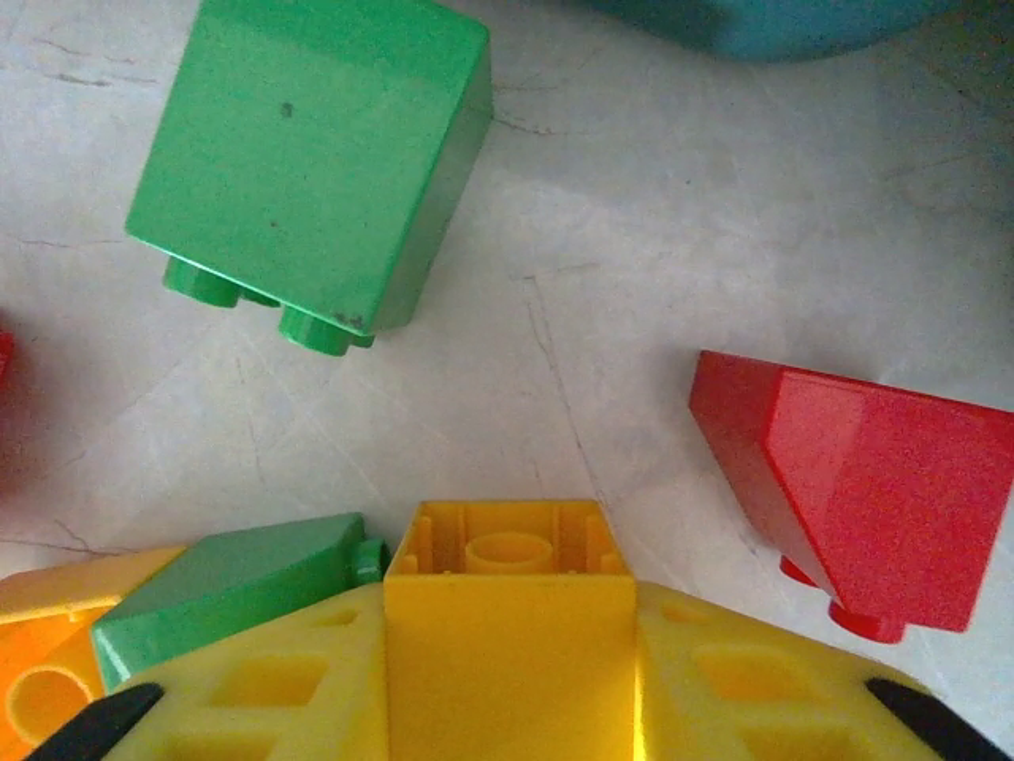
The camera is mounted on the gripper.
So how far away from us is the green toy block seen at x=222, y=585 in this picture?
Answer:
approx. 9cm
